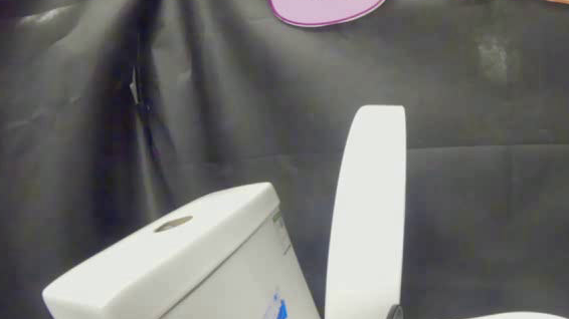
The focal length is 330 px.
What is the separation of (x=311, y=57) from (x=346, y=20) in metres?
0.122

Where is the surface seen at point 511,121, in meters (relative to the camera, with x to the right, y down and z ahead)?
(0.460, -0.112, 0.567)

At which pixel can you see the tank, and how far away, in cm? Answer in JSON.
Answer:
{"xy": [177, 292], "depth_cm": 22.9}

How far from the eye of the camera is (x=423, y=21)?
0.606 meters

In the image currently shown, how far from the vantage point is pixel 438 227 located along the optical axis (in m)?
0.638

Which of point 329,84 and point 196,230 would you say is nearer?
point 196,230

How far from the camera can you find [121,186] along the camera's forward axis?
1.886 ft

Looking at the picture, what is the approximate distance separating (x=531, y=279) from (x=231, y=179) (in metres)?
0.774

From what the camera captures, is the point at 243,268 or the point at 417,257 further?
the point at 417,257

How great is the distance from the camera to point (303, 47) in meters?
0.693

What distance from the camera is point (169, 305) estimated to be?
0.709ft

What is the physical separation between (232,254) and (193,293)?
0.257 ft

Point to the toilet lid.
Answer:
(366, 221)

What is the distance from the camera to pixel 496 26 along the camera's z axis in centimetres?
55.3

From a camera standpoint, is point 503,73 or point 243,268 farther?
point 503,73

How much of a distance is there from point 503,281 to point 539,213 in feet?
0.713

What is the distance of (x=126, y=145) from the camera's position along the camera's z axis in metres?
0.604

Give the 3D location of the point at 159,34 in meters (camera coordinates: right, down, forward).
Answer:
(-0.312, -0.337, 0.680)

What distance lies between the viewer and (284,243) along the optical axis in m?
0.458
